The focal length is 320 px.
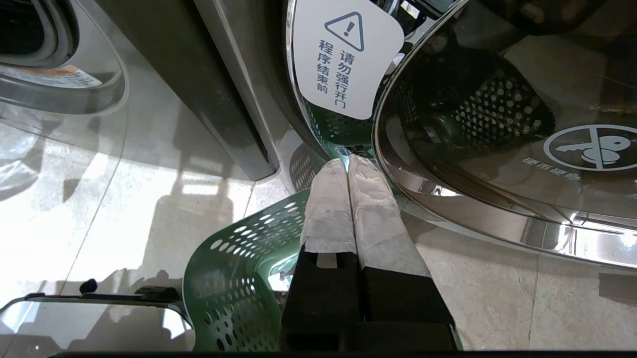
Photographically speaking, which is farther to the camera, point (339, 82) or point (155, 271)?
point (155, 271)

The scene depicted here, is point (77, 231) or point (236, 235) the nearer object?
point (236, 235)

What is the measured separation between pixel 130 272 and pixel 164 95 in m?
0.506

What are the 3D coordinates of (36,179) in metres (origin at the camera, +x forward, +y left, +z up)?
(0.777, 0.685, 0.003)

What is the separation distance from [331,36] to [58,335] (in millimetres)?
558

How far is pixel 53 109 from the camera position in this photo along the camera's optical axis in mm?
512

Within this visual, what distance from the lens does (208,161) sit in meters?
0.651

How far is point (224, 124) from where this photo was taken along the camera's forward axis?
0.475m

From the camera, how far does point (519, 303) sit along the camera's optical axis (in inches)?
27.81

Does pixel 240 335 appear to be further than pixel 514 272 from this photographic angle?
No

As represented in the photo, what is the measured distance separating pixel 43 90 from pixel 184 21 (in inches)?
14.08

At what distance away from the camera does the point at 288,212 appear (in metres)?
0.484

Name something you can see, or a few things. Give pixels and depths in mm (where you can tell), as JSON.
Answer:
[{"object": "basket", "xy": [234, 279], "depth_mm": 564}, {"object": "white warning sticker", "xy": [343, 59]}]

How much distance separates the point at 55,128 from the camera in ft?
2.073

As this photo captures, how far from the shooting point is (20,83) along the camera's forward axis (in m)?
0.488

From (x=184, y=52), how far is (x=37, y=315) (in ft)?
1.460

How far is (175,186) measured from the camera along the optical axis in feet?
2.539

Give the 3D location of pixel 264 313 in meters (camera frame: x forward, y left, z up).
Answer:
(0.623, 0.109, -0.255)
